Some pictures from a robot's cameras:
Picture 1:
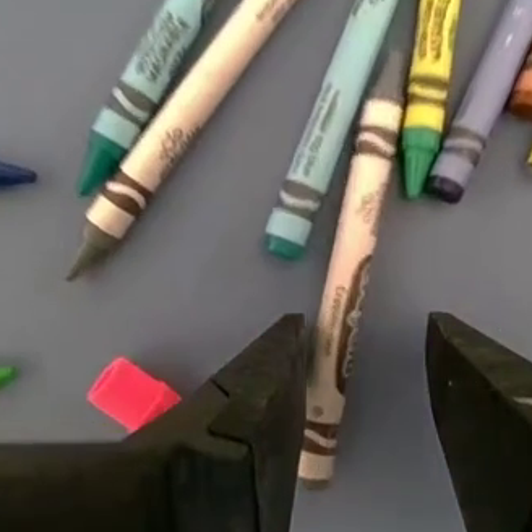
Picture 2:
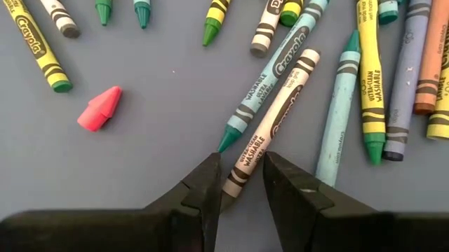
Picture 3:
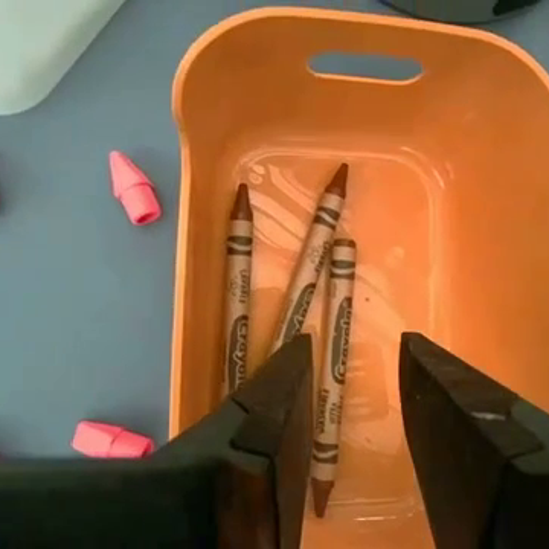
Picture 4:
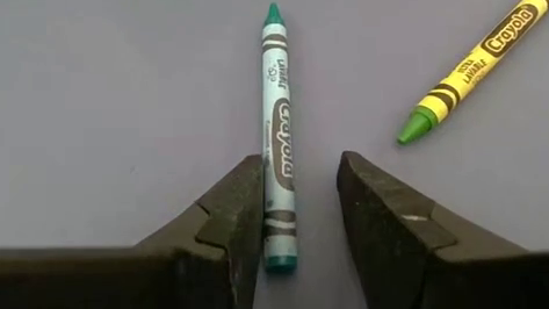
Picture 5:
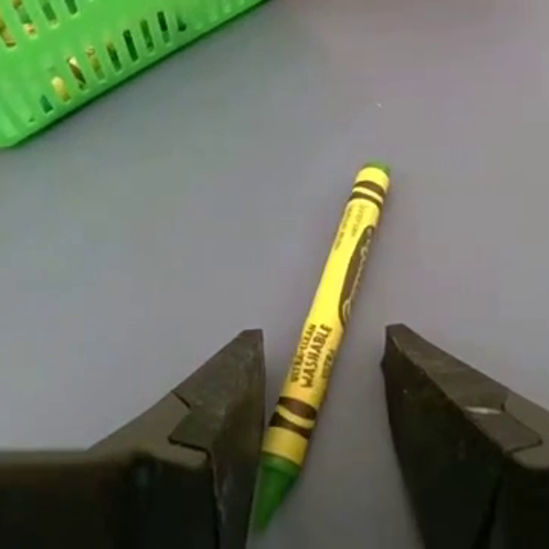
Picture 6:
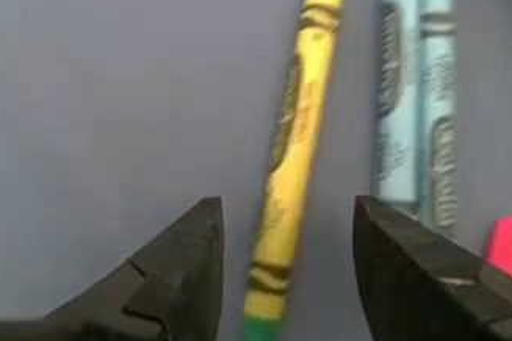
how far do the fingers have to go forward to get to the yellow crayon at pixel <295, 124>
0.5 inches.
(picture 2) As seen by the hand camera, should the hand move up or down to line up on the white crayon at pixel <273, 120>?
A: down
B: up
B
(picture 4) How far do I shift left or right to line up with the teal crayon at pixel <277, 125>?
0.3 inches left.
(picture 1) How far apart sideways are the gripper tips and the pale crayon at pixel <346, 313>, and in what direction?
0.2 inches left.
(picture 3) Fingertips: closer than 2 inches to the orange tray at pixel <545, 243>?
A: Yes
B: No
B
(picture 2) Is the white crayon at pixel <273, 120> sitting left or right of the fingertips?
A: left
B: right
B
